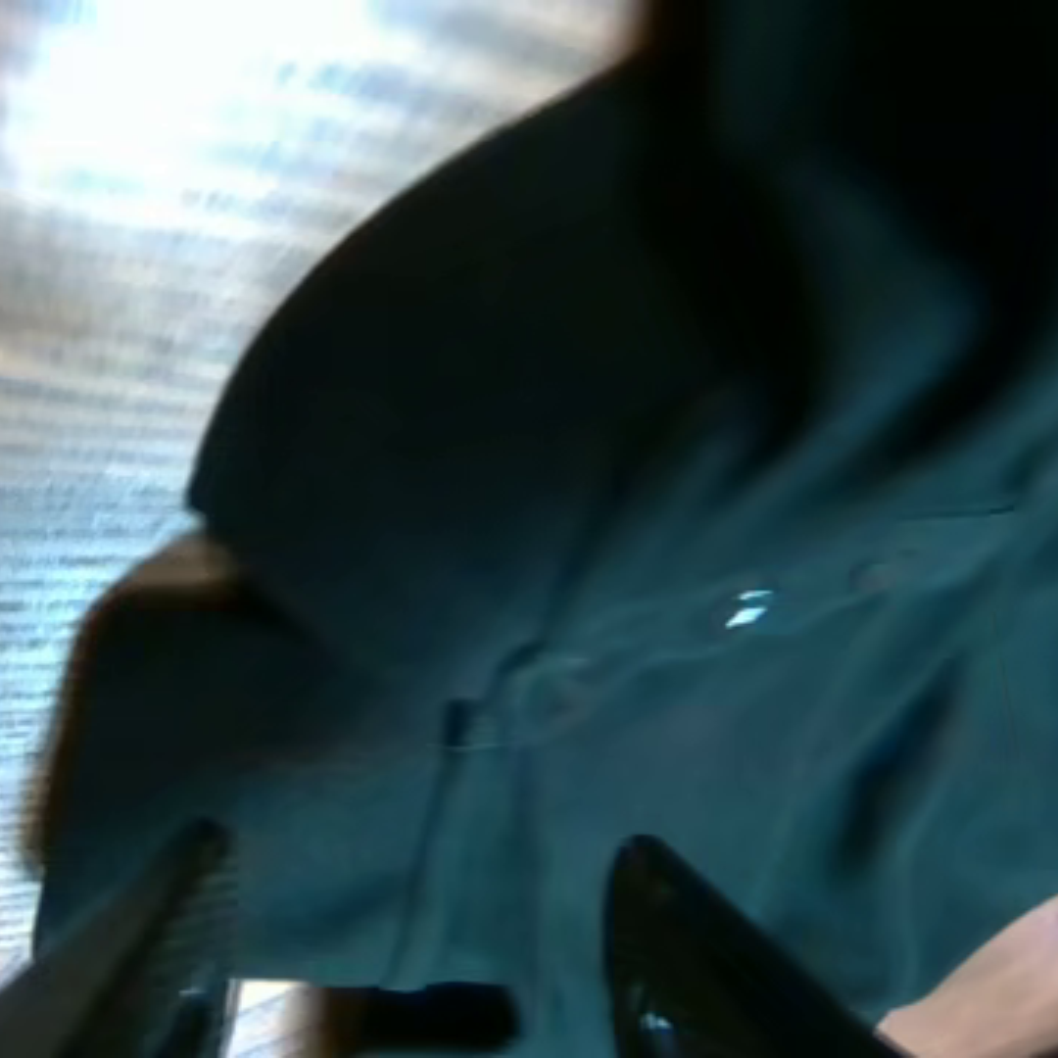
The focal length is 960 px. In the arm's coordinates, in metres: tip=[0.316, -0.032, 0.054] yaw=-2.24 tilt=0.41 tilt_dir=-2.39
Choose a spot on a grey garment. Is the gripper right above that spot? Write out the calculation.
Grey garment: pixel (853, 365)
Going straight down, the gripper lands at: (267, 579)
Gap right in the picture ≈ 0.093 m
Gap up in the picture ≈ 0.025 m
Picture right, in the arm's axes = (cos(yaw), sin(yaw)) = (cos(-2.24), sin(-2.24)) = (-0.620, -0.784)
Picture up, in the arm's axes = (-sin(yaw), cos(yaw)) = (0.784, -0.620)
Move = gap right × picture right + gap up × picture up = 0.093 × (-0.620, -0.784) + 0.025 × (0.784, -0.620) = (-0.038, -0.088) m
Goal = tip + move = (0.316, -0.032) + (-0.038, -0.088) = (0.278, -0.120) m
Distance to move = √((-0.038)² + (-0.088)²) = 0.096 m
Lined up (within 0.02 m)? 0.096 ≥ 0.02, so no
